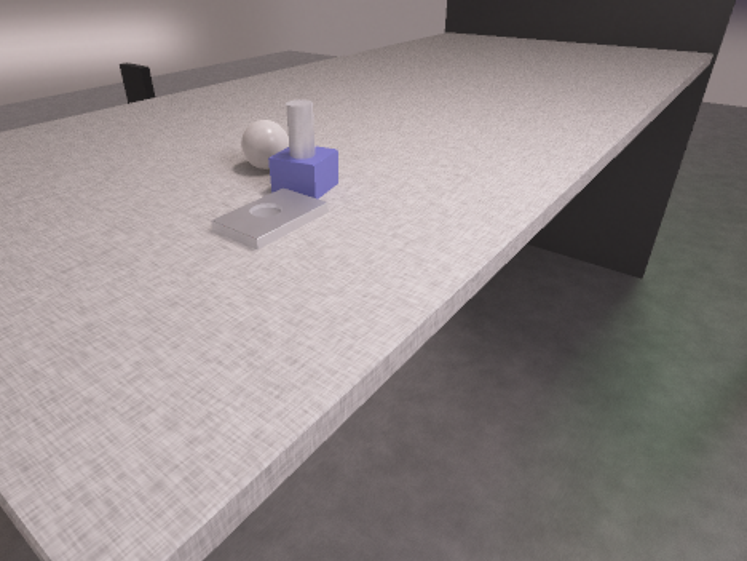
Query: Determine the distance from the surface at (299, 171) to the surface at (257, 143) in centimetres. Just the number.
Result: 9.9
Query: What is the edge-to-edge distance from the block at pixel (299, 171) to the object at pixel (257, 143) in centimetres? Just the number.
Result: 2.2
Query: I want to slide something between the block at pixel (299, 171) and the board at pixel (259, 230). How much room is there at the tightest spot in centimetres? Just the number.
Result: 0.6
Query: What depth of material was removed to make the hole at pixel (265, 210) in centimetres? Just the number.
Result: 0.5
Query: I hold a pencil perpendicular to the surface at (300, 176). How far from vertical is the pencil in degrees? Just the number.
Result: 90
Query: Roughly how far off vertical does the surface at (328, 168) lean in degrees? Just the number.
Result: 1
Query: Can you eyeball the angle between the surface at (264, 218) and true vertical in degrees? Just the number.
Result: 83
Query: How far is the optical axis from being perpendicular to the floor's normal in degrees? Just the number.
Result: 33
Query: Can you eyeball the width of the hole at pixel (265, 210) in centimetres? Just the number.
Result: 3.6
